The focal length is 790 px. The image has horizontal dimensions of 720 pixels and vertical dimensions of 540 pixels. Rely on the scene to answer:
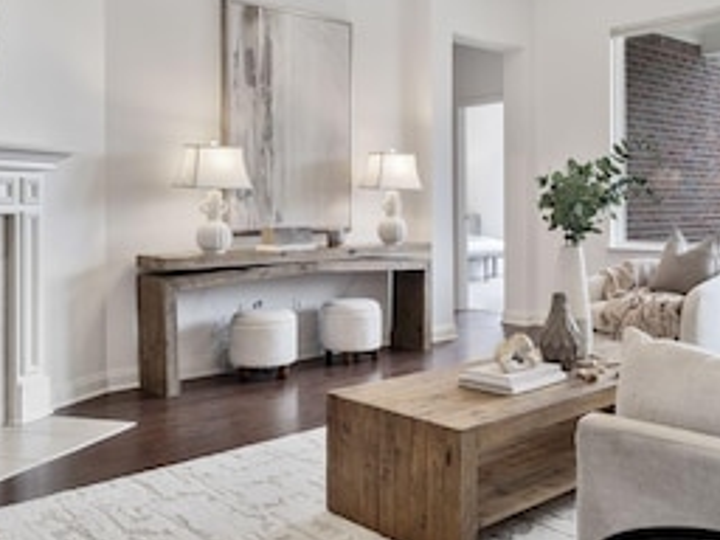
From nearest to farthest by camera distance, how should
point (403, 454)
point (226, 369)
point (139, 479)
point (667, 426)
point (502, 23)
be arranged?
point (667, 426) < point (403, 454) < point (139, 479) < point (226, 369) < point (502, 23)

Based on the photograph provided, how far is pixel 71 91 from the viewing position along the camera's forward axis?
443 cm

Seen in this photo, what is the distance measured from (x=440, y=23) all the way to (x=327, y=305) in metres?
2.39

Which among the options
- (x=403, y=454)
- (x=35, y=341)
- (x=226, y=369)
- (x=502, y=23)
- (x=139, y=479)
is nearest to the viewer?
(x=403, y=454)

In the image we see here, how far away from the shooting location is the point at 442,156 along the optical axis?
615 centimetres

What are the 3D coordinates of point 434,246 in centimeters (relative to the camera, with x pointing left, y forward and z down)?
(-60, 606, -20)

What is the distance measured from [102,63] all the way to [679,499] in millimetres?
4128

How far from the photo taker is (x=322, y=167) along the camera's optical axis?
18.5 ft

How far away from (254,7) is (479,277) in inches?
207

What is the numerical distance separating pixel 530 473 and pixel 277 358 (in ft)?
7.74

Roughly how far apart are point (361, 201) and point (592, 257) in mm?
2053

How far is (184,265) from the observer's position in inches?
180

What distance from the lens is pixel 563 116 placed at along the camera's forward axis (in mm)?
6501

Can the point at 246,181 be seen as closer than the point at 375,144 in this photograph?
Yes

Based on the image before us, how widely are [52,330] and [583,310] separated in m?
2.82

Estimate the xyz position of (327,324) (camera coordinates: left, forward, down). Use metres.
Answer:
(0.18, 5.39, 0.35)

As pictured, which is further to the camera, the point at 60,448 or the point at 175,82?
the point at 175,82

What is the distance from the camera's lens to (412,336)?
595cm

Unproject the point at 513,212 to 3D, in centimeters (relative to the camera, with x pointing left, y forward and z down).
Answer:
(-139, 687, -52)

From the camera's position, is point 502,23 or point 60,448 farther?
point 502,23

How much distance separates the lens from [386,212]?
231 inches

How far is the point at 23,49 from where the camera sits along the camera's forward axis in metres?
4.13

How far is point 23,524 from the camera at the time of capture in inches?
115
